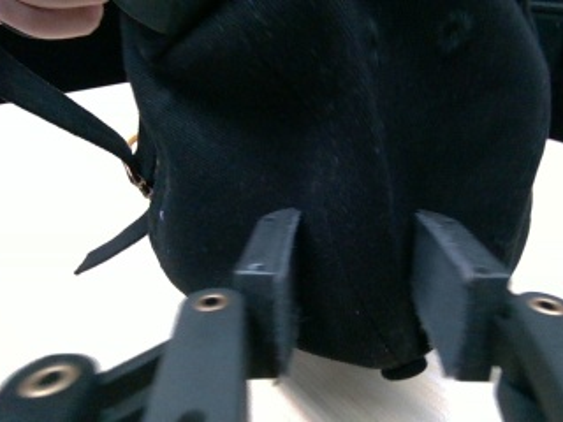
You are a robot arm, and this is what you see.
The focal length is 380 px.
From the viewpoint of this photo, the surface at <18, 340> is 22.6 centimeters away.
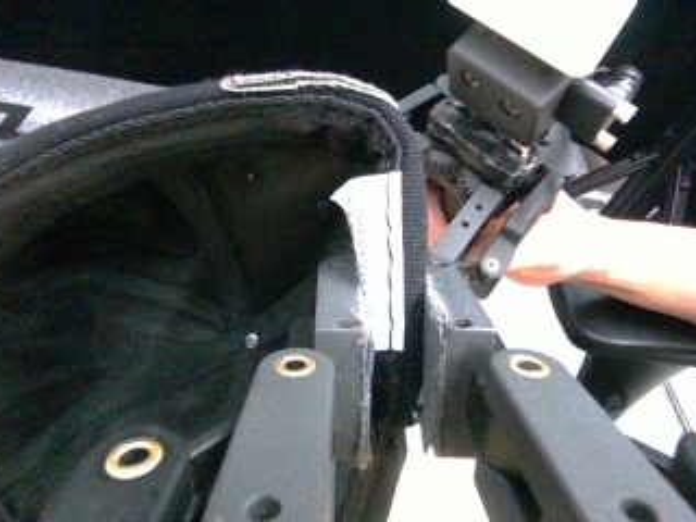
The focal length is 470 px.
From the viewpoint of this photo, the surface at <135, 359> is 18.4 centimeters away.
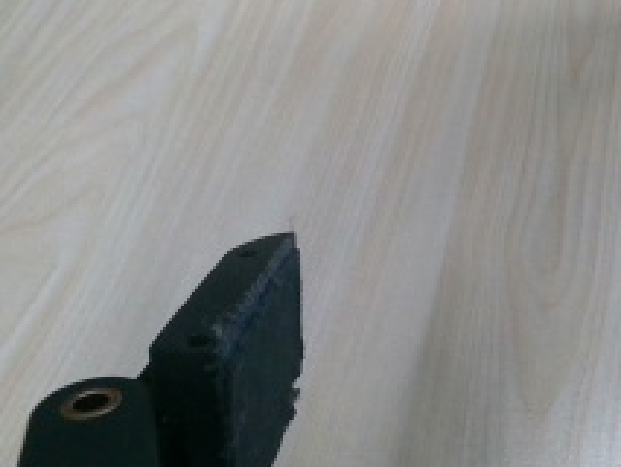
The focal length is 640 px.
From the viewpoint of this photo, the surface at <435, 337> is 19.6 centimeters away.
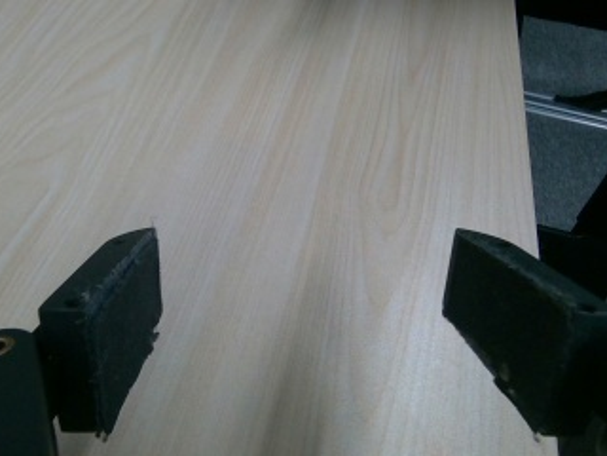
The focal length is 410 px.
From the viewpoint of this photo, the surface at <598, 392> is 7.2 centimeters away.
